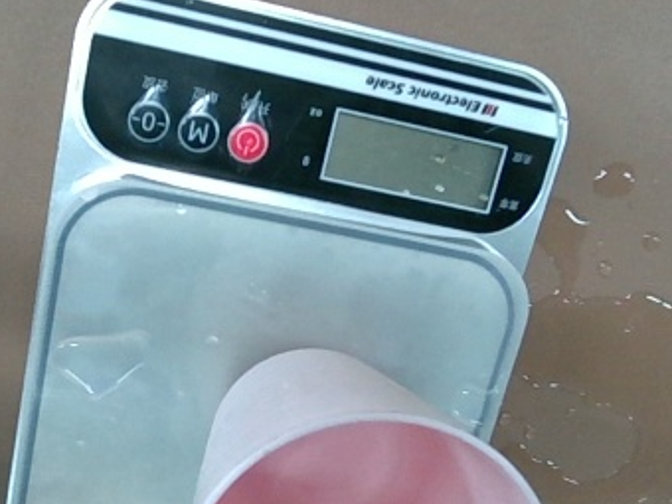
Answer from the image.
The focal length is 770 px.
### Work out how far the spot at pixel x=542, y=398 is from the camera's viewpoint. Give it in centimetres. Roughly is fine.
I'd estimate 29 centimetres.

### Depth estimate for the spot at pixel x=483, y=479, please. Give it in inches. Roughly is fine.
Roughly 7 inches.

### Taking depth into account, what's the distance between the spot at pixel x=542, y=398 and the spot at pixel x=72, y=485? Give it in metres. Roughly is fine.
Approximately 0.17 metres.

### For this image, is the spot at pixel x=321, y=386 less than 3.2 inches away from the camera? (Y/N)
N

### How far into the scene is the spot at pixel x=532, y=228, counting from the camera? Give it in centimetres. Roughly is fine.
The spot at pixel x=532, y=228 sits about 25 centimetres away.

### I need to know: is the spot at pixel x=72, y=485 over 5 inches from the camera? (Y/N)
Y

